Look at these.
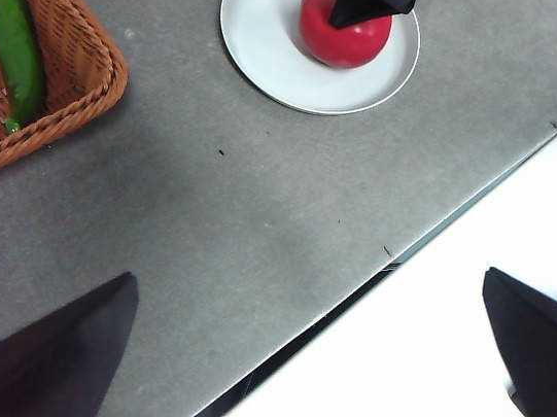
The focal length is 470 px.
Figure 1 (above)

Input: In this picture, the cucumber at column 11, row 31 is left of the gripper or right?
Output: Left.
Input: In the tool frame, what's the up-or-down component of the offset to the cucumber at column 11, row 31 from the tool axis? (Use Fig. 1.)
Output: Up by 0.046 metres.
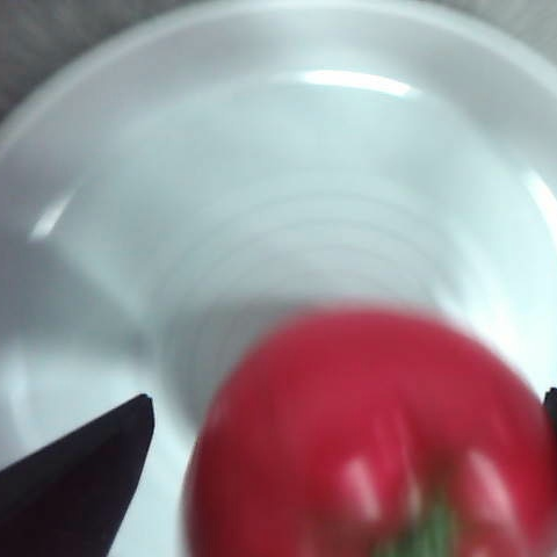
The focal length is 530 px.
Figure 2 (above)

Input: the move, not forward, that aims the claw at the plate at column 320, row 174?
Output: Left by 0.009 metres; up by 0.049 metres.
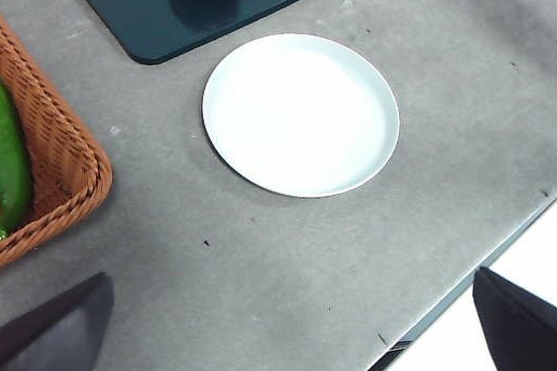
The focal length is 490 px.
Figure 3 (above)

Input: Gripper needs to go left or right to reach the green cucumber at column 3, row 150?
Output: Left.
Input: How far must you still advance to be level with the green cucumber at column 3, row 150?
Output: Approx. 0.252 metres.
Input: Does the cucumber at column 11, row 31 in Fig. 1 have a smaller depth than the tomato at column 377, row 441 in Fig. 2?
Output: No.
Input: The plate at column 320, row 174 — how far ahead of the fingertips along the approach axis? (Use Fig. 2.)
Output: Approx. 0.030 metres.
